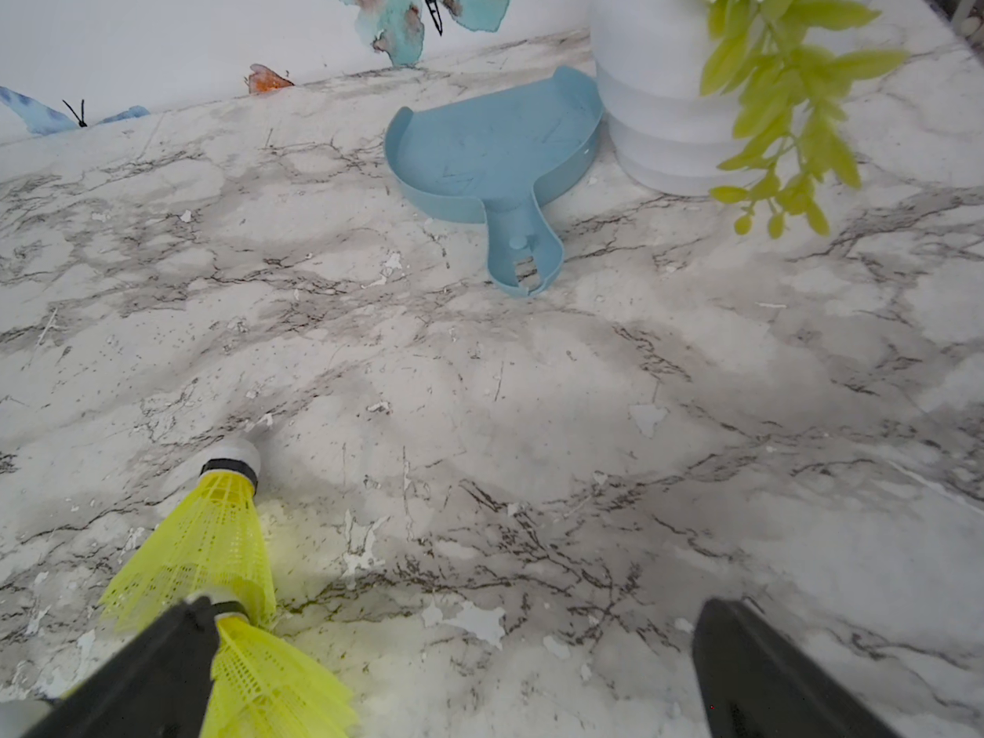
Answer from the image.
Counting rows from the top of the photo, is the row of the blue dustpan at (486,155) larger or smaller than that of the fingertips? Smaller
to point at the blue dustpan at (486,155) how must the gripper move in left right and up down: Right: 2.7 centimeters, up: 3.4 centimeters
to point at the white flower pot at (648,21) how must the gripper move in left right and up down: Right: 8.5 centimeters, up: 10.0 centimeters
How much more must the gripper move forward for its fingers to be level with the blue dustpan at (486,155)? 29.1 centimeters
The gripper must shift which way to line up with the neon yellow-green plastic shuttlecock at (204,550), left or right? Left
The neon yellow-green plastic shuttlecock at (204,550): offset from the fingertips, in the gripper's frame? Left: 8.7 centimeters, down: 6.3 centimeters, forward: 7.6 centimeters
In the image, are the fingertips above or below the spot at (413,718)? Above
